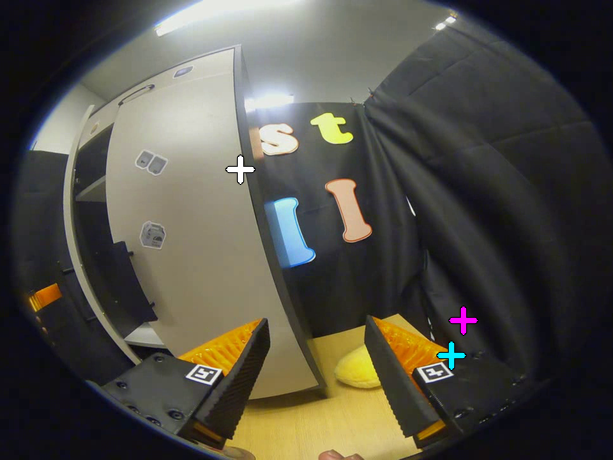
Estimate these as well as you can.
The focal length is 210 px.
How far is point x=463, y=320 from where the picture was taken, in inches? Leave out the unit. 25.1
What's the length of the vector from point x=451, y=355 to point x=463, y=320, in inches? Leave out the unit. 36.9
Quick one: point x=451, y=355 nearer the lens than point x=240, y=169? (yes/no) Yes
